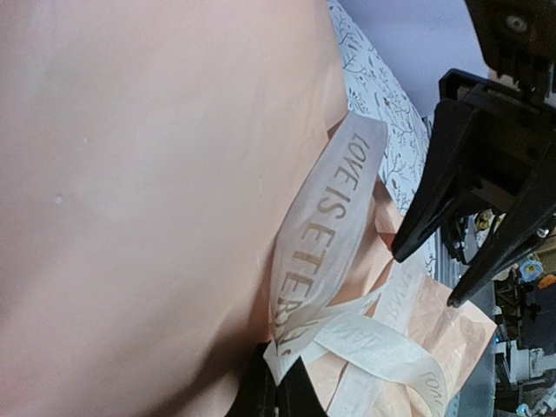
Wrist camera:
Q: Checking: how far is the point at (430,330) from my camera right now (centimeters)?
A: 15.6 centimeters from the camera.
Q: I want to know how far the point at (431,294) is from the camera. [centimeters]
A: Estimated at 16.8 centimeters.
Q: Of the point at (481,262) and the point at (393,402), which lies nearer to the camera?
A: The point at (481,262) is closest.
